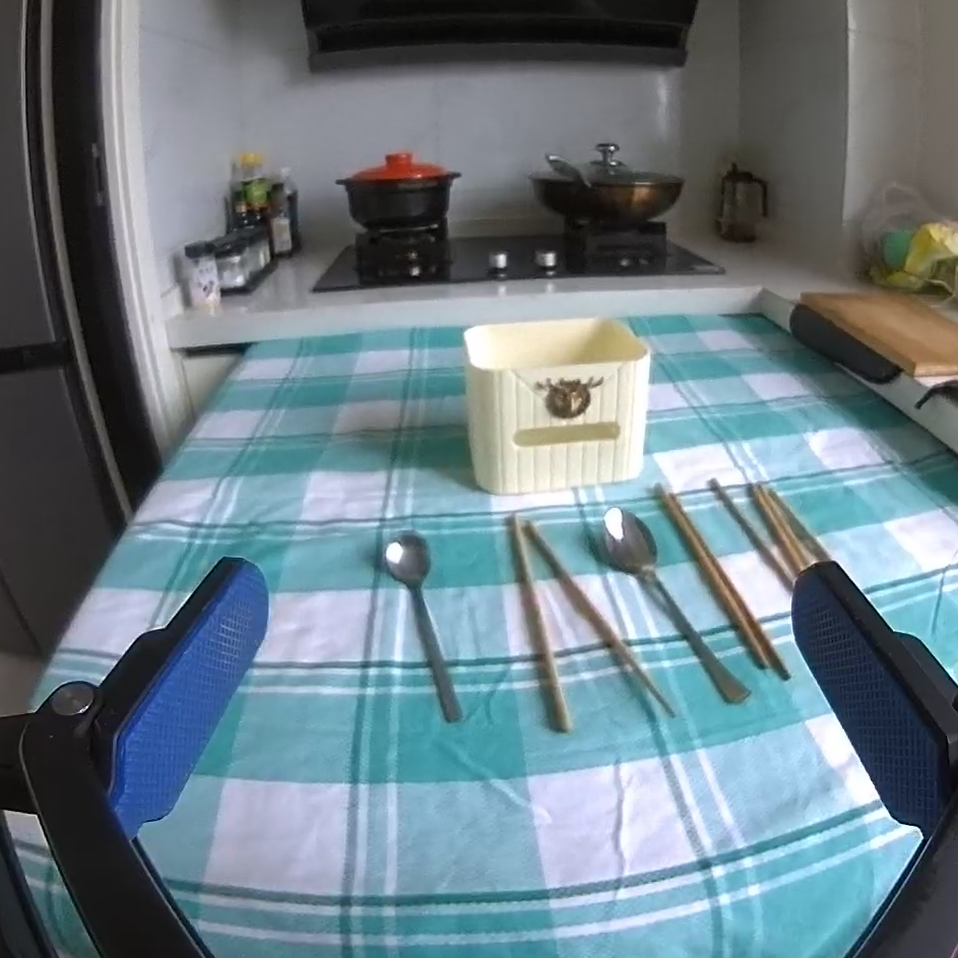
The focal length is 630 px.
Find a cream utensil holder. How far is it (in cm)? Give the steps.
Pixel: (557, 394)
Edges: (468, 411), (647, 400)
Size in the image = √((647 − 468)² + (411 − 400)²) = 179 px
Physical size ≈ 16.2 cm
Distance = focal length × physical size ÷ size in the image = 630 × 16.2 ÷ 179 = 57.0 cm
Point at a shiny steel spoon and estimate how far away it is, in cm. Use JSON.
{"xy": [404, 555], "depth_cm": 46.8}
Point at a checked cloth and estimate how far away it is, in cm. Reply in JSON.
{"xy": [381, 867], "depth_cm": 24.2}
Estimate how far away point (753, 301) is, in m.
1.05
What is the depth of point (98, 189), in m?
0.76
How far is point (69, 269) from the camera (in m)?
0.80
